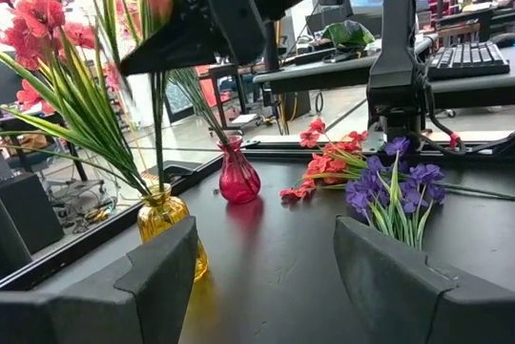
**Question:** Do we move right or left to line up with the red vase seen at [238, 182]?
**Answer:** left

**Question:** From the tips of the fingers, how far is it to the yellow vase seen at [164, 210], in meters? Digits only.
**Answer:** 0.229

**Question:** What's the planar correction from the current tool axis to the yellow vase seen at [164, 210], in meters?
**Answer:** left 0.087, down 0.089

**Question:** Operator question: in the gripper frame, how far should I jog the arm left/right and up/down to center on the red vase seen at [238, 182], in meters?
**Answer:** left 0.011, down 0.124

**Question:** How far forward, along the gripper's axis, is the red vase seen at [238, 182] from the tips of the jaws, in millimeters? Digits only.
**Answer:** 364

